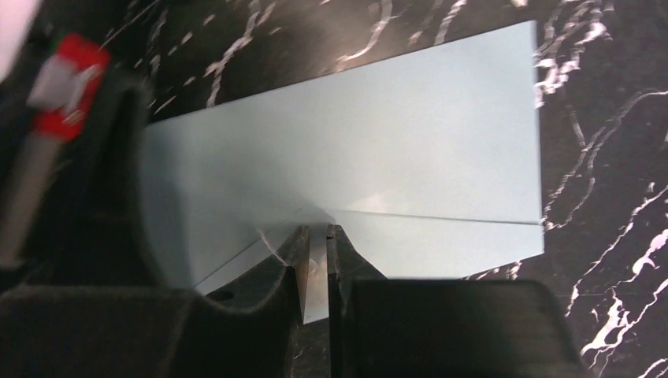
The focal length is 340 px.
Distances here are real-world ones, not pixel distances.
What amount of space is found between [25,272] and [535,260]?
0.200m

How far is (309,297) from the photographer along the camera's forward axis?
16.3cm

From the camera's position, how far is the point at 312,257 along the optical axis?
157mm

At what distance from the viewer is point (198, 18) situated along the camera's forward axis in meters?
0.121

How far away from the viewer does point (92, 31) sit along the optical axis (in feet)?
0.388

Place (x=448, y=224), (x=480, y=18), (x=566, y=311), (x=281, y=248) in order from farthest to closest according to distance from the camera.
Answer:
1. (x=566, y=311)
2. (x=448, y=224)
3. (x=480, y=18)
4. (x=281, y=248)

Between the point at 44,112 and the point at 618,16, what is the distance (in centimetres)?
19.8

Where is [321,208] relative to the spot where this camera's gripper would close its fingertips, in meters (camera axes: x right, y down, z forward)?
(0.002, -0.011, 0.000)

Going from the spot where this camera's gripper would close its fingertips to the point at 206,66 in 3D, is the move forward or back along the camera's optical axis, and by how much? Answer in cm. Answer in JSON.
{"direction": "back", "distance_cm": 2.3}

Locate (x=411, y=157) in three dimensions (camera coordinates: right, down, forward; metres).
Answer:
(0.033, -0.015, 0.148)

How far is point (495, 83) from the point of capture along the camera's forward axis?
142 millimetres

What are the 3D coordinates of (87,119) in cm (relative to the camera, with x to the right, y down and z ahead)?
(-5.2, -1.6, 7.2)

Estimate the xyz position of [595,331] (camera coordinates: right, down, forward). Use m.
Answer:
(0.154, 0.082, 0.199)

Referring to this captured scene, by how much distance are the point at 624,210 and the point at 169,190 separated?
0.219m

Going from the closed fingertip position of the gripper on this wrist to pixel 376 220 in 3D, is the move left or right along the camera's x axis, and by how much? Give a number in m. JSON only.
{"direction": "right", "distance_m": 0.027}

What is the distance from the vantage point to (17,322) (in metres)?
0.031

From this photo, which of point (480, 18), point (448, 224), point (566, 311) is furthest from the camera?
point (566, 311)

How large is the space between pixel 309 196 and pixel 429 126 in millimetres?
59

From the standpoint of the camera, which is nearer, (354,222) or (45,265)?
(45,265)

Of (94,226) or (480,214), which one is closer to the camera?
(94,226)

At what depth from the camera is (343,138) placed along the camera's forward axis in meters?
0.141

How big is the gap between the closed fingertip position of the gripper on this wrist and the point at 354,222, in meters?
0.018

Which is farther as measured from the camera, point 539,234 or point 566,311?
point 566,311

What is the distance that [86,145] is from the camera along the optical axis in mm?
73

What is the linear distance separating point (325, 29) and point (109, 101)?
3.20 inches

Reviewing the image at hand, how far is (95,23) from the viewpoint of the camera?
0.118m

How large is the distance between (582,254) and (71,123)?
0.220m
